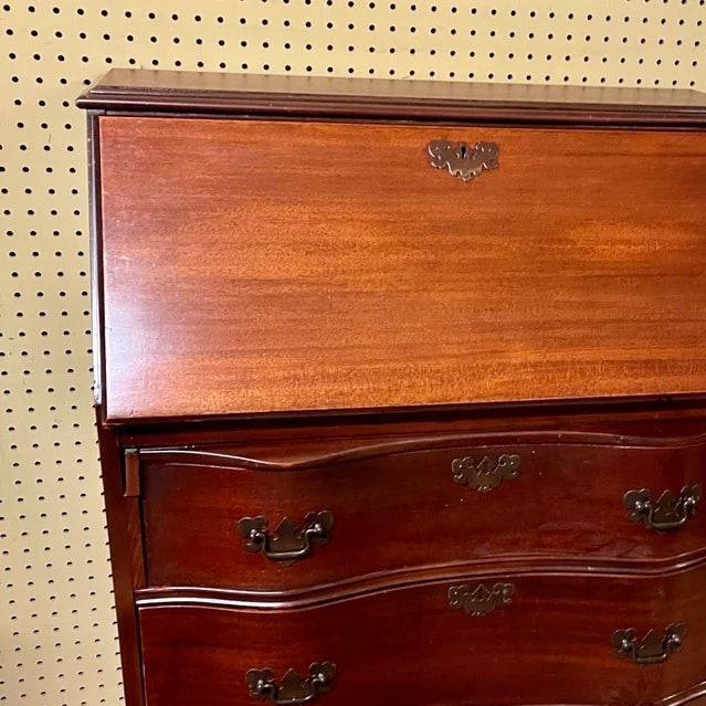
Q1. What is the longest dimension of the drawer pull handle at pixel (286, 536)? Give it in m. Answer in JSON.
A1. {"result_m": 0.09}

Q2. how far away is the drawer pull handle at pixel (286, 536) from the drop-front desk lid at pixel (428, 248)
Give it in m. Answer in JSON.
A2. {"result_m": 0.34}

